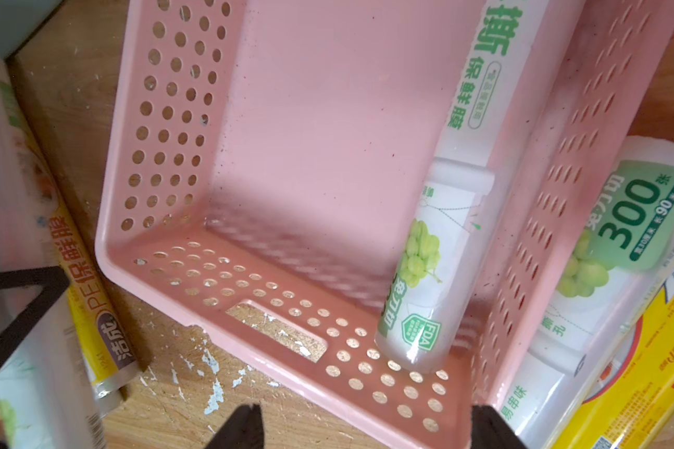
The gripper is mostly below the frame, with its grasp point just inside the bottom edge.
Along the gripper's pointing direction, the pink basket located at (301, 33) lies ahead of the fingertips by 0.220 m.
The end effector points straight at the pink basket located at (301, 33) after shifting 0.054 m left and 0.093 m up.
